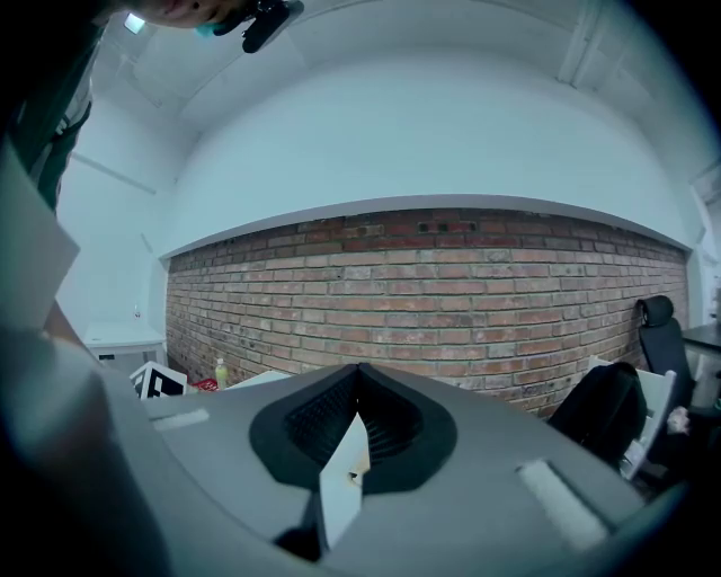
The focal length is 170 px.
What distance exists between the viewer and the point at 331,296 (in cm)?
68.0

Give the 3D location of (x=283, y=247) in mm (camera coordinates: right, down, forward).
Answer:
(-380, -180, 776)

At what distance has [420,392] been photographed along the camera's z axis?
0.071 meters

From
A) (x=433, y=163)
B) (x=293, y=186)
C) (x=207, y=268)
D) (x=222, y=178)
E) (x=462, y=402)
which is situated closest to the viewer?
(x=462, y=402)

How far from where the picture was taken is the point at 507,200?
440 millimetres

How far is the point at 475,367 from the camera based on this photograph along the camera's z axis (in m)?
0.507

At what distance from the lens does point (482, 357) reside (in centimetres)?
50.6

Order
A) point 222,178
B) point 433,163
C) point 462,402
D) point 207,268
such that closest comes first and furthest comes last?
point 462,402 → point 433,163 → point 222,178 → point 207,268

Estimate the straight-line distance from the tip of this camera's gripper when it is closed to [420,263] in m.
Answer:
0.563

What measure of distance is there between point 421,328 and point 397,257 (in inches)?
10.90

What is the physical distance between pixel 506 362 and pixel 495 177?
0.653 m

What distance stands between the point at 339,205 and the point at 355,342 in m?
0.510

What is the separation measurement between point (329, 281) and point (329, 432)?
0.634 meters

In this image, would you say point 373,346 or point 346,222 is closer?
point 373,346

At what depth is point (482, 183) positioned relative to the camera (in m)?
0.443

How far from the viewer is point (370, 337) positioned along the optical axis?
62.2 cm

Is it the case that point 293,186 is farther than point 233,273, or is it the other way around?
point 233,273

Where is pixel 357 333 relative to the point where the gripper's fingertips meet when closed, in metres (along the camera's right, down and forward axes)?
(-0.008, 0.133, 0.529)

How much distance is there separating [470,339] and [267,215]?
928mm

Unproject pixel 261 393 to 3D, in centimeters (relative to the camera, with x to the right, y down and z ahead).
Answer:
(-4.5, 5.0, 6.3)

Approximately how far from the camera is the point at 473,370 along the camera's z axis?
1.667 ft

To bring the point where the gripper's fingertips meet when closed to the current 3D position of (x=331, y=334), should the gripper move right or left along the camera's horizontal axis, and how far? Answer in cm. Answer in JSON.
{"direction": "left", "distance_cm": 11.3}

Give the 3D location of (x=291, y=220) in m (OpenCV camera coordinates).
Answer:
(-0.303, -0.276, 0.678)

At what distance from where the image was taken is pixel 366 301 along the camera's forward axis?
0.641m

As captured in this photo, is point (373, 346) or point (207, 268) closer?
point (373, 346)

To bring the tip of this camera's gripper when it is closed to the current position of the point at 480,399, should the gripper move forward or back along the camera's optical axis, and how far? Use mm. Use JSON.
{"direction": "back", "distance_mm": 46}

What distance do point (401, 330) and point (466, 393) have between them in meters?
0.549
